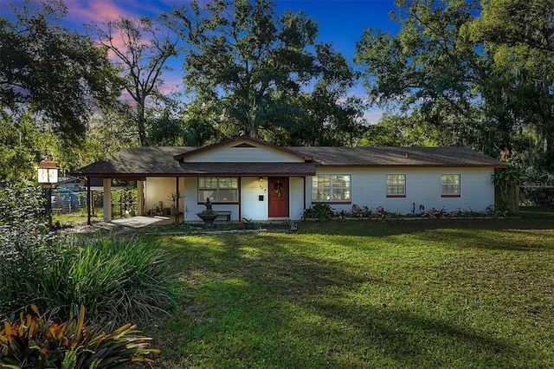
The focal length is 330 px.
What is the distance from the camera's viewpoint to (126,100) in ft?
87.2

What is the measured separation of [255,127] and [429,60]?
1408 cm

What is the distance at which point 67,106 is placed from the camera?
16297mm

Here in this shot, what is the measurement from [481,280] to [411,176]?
420 inches

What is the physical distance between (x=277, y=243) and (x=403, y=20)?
2329 centimetres

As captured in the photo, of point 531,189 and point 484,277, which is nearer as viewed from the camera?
point 484,277

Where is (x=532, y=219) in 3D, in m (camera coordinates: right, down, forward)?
(11.19, 1.53, 14.56)

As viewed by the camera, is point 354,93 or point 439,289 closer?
point 439,289

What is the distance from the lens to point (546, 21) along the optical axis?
13742 mm

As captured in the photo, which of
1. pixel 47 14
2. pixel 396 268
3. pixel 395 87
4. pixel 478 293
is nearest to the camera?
pixel 478 293

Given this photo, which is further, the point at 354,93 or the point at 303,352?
the point at 354,93

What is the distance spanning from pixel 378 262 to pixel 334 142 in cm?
2008

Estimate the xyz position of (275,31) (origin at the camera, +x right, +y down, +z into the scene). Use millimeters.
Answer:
(-101, -11877, 25875)

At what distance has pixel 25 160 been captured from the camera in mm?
19344

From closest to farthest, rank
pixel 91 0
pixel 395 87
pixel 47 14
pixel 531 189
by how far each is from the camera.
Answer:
pixel 91 0
pixel 47 14
pixel 531 189
pixel 395 87

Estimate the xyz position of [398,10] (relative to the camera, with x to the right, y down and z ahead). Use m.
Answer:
(9.27, -13.22, 25.36)

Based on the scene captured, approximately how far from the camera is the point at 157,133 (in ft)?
74.2

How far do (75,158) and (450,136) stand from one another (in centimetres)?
2612

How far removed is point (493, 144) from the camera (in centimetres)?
2220

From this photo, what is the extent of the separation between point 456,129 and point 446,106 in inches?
72.7

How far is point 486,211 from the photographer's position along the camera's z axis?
16297 millimetres

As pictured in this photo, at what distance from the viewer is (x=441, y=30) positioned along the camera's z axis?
24.1 m

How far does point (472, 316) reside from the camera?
462 centimetres
